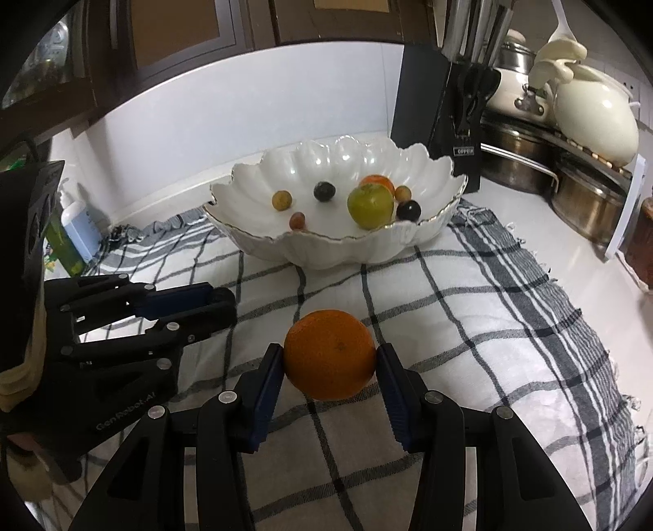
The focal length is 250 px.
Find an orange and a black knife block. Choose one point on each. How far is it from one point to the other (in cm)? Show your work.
Orange: pixel (329, 354), depth ~ 10.6 cm
Black knife block: pixel (427, 92), depth ~ 24.4 cm
Gap across the image ~ 30.7 cm
Depth gap = 24.4 - 10.6 = 13.8 cm
Total distance = sqrt(gap across the image**2 + depth gap**2) = sqrt(30.7**2 + 13.8**2) = 33.7 cm
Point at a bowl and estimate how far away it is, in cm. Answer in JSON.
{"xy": [241, 209], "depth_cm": 28.7}
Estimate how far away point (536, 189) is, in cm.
32.2
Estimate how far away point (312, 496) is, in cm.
10.3
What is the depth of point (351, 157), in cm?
35.2
